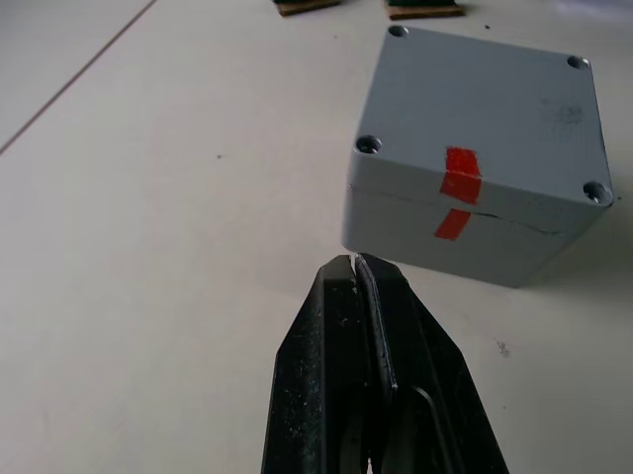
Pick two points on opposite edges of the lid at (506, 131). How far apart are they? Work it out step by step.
True span ≈ 7.7 cm
Edges: (366, 104), (604, 151)
Span in the image = sqrt((604 - 366)^2 + (151 - 104)^2) = 243 px
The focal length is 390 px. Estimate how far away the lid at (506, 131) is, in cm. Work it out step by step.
Depth = focal length * true span / span in the image = 390 * 7.7 / 243 = 12.4 cm
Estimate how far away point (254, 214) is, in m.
0.175
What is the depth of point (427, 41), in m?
0.148
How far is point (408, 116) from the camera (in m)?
0.126
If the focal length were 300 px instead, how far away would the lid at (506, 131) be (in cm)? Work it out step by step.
Depth = focal length * true span / span in the image = 300 * 7.7 / 243 = 9.5 cm
